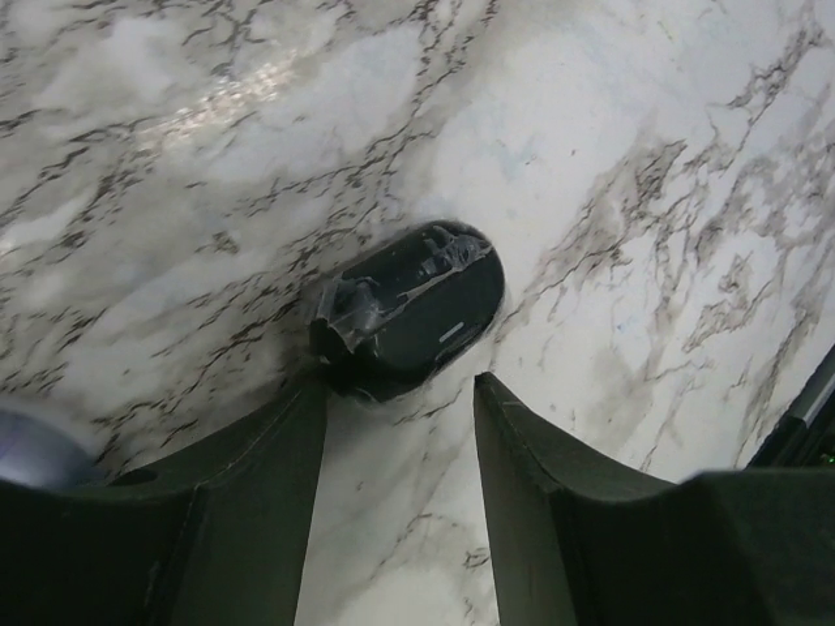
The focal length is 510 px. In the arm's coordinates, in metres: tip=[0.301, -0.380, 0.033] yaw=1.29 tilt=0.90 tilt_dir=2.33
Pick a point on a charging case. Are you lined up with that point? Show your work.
Charging case: at (415, 311)
Where the gripper would land, going straight down: (399, 383)
Error right in the image ≈ -0.002 m
Error up in the image ≈ 0.023 m
Image right, in the arm's axes = (cos(yaw), sin(yaw)) = (cos(1.29), sin(1.29)) = (0.277, 0.961)
Image up, in the arm's axes = (-sin(yaw), cos(yaw)) = (-0.961, 0.277)
Move = error right * image right + error up * image up = -0.002 * (0.277, 0.961) + 0.023 * (-0.961, 0.277) = (-0.023, 0.004) m
Target = tip + move = (0.301, -0.380) + (-0.023, 0.004) = (0.278, -0.376) m
Distance to move = sqrt((-0.023)^2 + 0.004^2) = 0.023 m
Lined up (within 0.02 m)? 0.023 >= 0.02, so no
